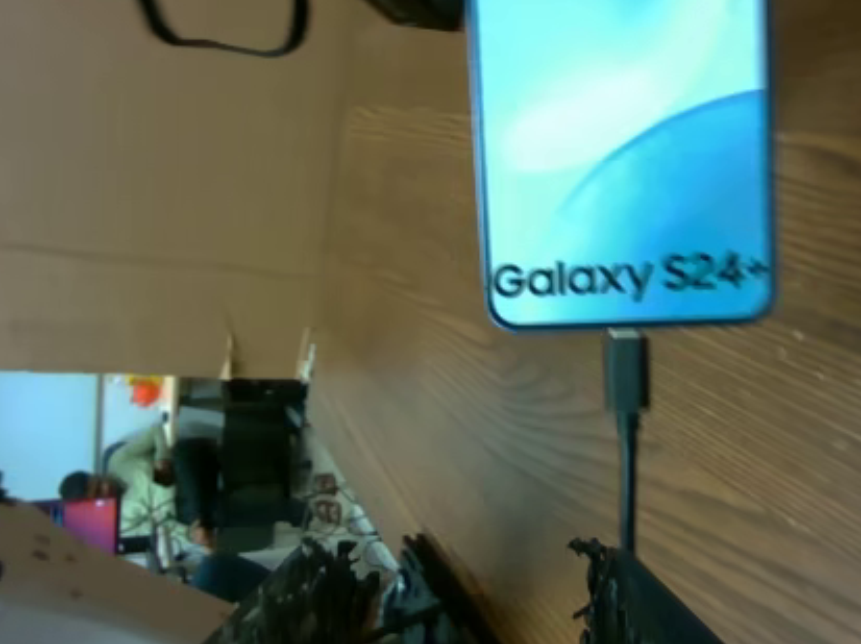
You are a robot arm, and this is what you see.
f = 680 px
Right now, the phone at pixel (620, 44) is 13.4 cm from the gripper tips.
